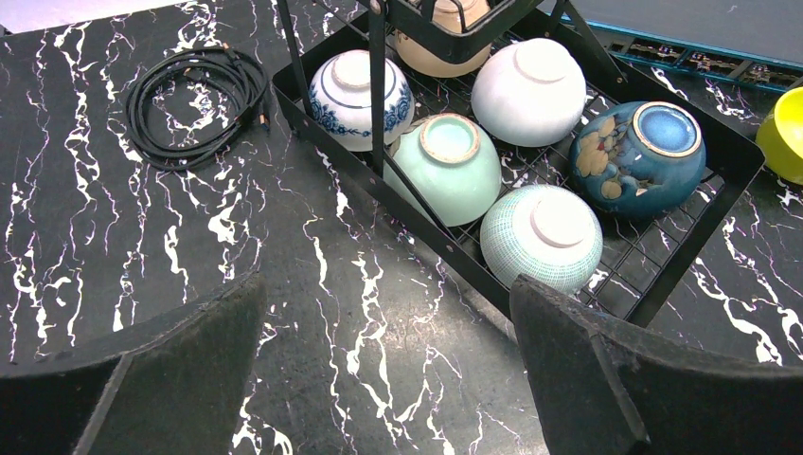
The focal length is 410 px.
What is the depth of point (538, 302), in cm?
12.3
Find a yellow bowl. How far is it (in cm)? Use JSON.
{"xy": [778, 139], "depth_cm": 41.6}
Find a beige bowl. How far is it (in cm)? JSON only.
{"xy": [411, 54], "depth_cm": 46.3}
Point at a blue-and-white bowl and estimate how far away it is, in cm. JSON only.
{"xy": [542, 231], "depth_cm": 33.3}
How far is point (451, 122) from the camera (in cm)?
37.2
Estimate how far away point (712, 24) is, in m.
0.483
